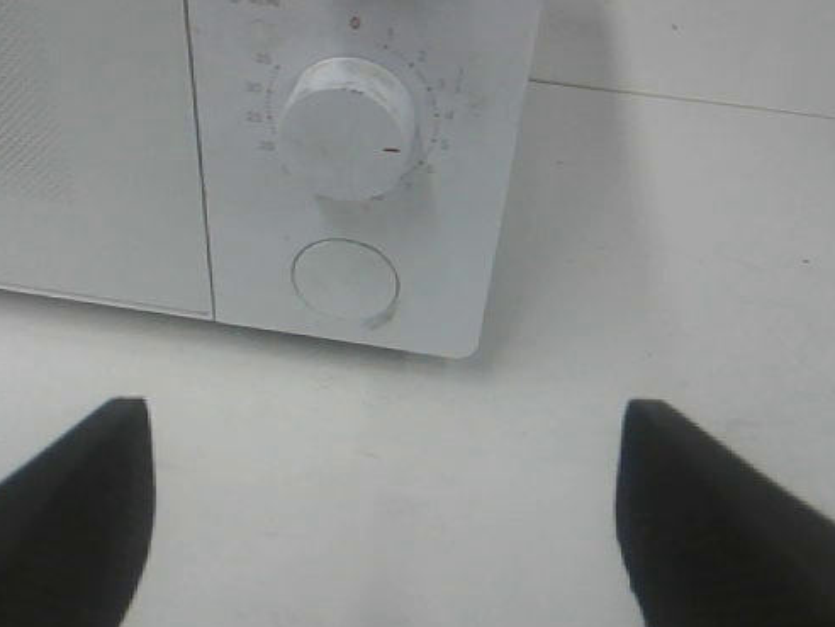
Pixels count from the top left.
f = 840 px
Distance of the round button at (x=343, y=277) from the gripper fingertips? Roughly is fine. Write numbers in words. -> Sixteen centimetres
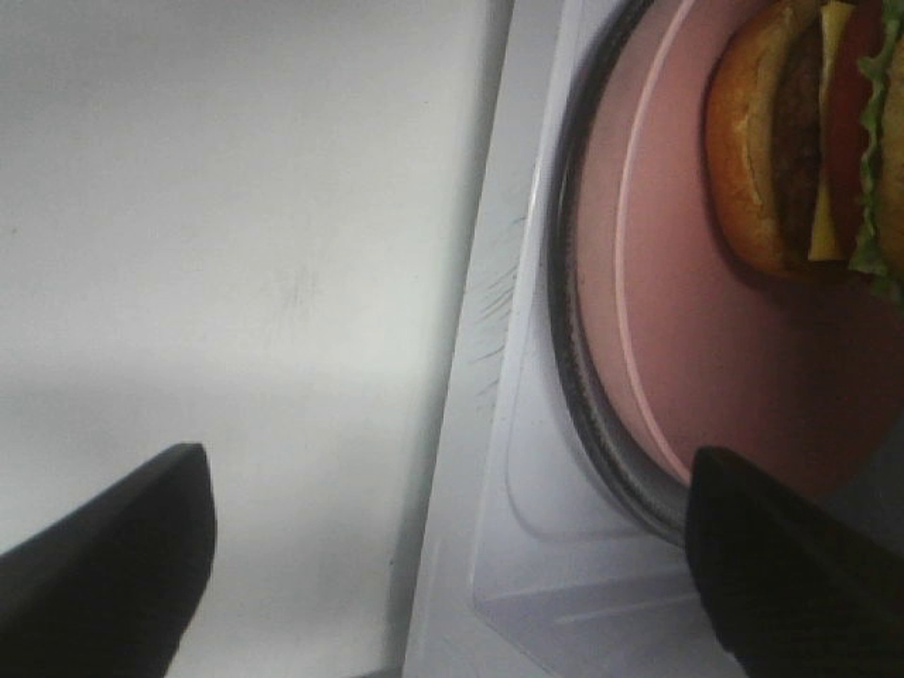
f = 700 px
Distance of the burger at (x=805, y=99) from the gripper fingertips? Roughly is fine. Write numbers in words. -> Eighteen centimetres
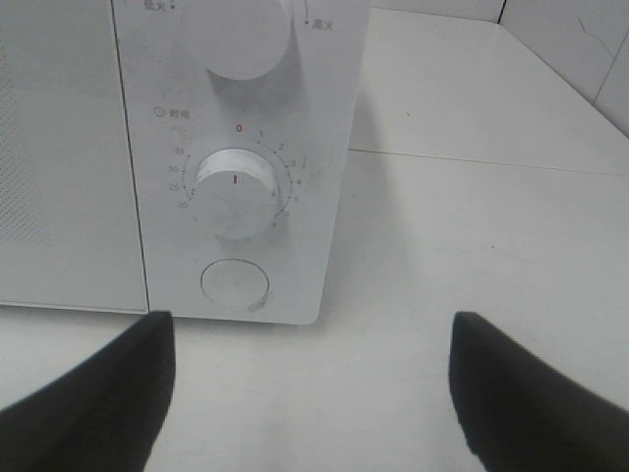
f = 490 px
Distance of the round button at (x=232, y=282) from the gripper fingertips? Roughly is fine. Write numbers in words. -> Fifteen centimetres
